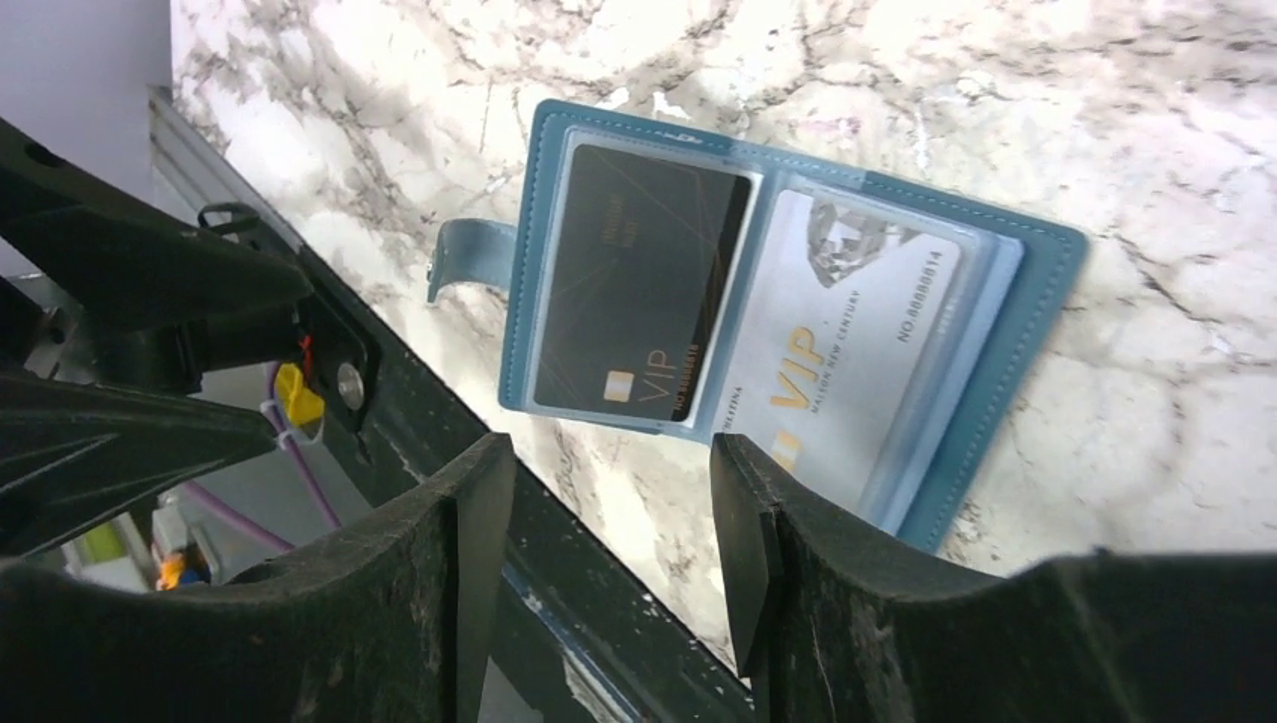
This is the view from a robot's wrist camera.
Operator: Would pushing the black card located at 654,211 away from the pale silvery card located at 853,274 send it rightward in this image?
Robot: No
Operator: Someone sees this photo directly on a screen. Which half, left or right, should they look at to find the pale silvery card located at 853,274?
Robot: Right
